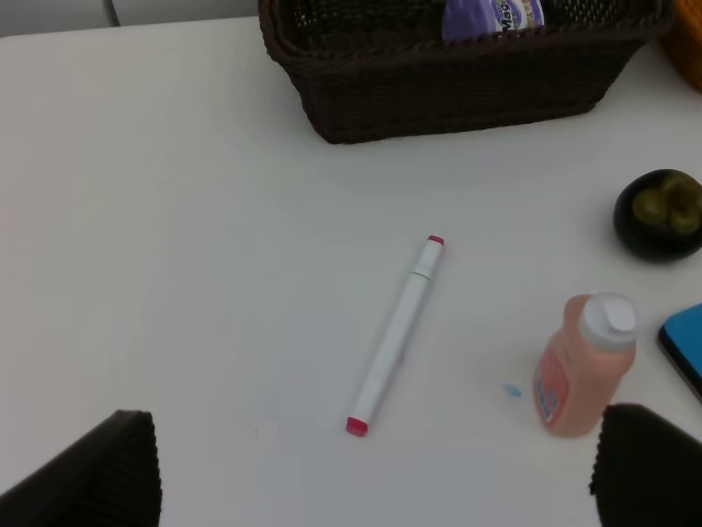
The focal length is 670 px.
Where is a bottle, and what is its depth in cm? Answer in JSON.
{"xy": [588, 356], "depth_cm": 32.0}
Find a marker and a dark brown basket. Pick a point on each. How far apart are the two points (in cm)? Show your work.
Marker: pixel (388, 356), depth ≈ 41.6 cm
Dark brown basket: pixel (369, 65), depth ≈ 44.9 cm
Difference across the image ≈ 19.1 cm
Depth difference = 44.9 - 41.6 = 3.3 cm
Straight-line distance = √(difference across the image² + depth difference²) = √(19.1² + 3.3²) = 19.4 cm
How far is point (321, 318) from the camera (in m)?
0.442
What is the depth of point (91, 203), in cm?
50.5
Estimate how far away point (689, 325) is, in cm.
41.9
